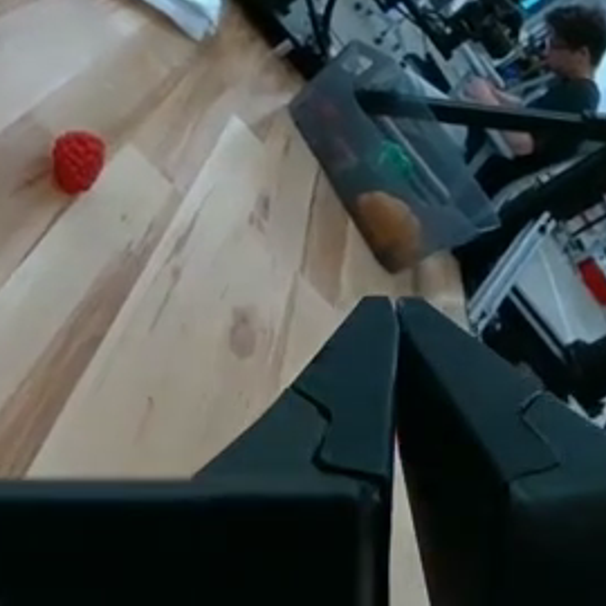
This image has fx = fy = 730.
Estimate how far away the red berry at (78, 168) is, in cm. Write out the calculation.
True size ≈ 2.7 cm
Endpoints: (78, 131), (78, 191)
Size in pixels = 191 − 131 = 60 px
Distance from the camera = focal length × true size / size in pixels = 730 × 2.7 / 60 = 32.9 cm
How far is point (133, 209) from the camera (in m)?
0.367
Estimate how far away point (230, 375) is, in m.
0.354
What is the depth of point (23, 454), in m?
0.237
